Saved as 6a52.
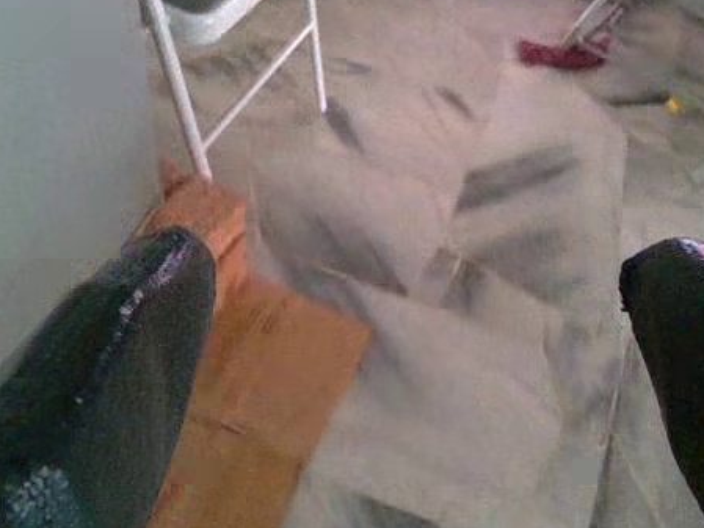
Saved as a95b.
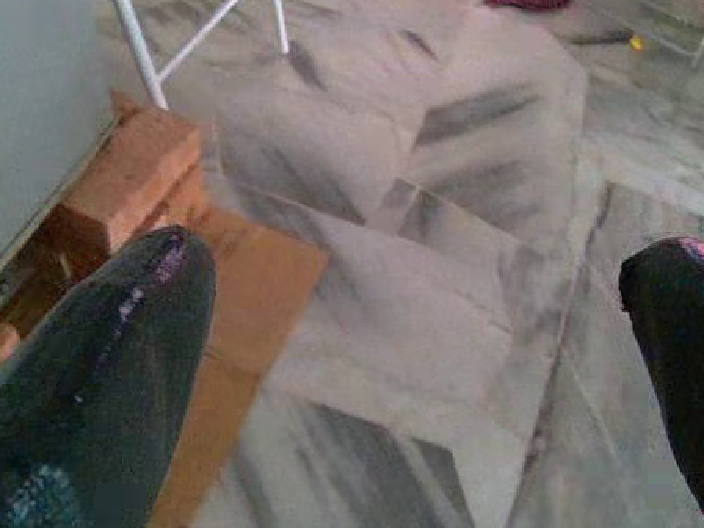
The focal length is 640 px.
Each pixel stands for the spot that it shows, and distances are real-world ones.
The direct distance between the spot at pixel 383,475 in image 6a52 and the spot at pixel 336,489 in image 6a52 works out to 67 millimetres.
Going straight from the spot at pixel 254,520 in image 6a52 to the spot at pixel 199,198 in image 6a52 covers 416 millimetres.
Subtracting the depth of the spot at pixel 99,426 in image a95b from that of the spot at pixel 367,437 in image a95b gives 821 millimetres.
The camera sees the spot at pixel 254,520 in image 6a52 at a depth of 818 millimetres.
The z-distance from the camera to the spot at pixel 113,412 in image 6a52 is 69 millimetres.
